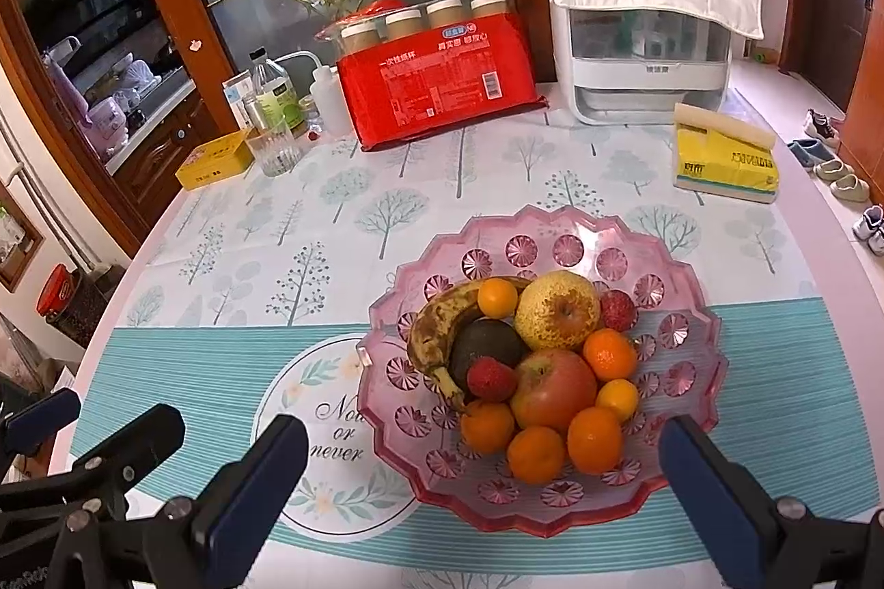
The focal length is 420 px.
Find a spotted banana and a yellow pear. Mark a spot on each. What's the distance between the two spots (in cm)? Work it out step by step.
Spotted banana: at (438, 321), depth ≈ 32.5 cm
Yellow pear: at (557, 308), depth ≈ 31.8 cm
Gap across the image ≈ 9.3 cm
Depth gap = 32.5 - 31.8 = 0.7 cm
Distance = √(gap across the image² + depth gap²) = √(9.3² + 0.7²) = 9.3 cm
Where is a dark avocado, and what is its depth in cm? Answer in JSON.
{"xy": [482, 349], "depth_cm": 31.8}
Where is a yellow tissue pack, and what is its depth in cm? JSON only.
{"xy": [725, 161], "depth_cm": 42.0}
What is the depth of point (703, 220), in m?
0.436
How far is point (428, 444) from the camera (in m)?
0.290
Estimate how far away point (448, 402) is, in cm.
28.6
